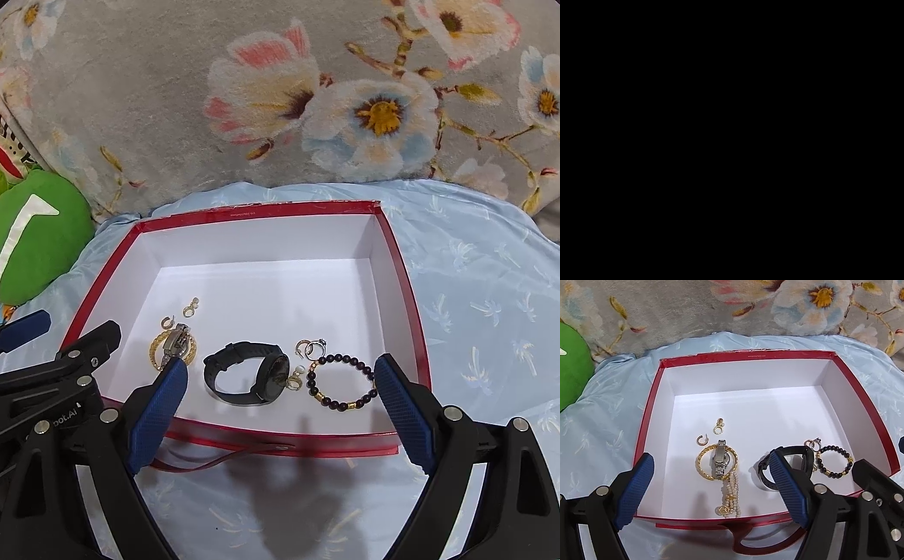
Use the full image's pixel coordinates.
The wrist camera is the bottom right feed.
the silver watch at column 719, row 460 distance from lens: 245 mm
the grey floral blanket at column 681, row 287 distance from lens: 283 mm
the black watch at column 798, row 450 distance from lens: 250 mm
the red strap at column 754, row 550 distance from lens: 151 mm
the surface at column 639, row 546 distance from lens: 179 mm
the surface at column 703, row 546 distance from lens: 190 mm
